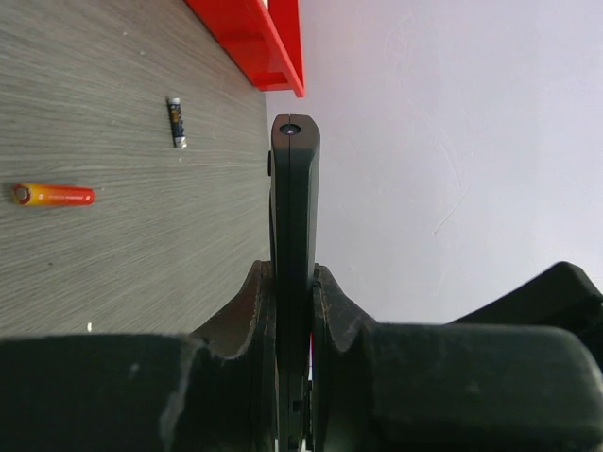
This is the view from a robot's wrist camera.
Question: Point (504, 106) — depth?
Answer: 67.0 centimeters

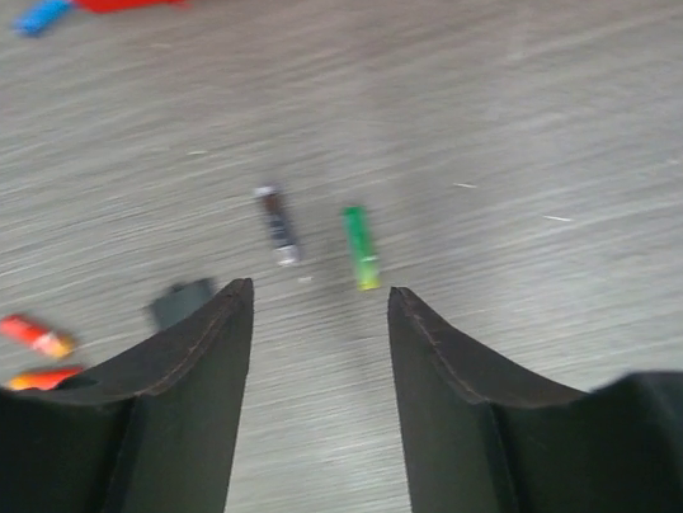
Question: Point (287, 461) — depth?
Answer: 26.5 centimeters

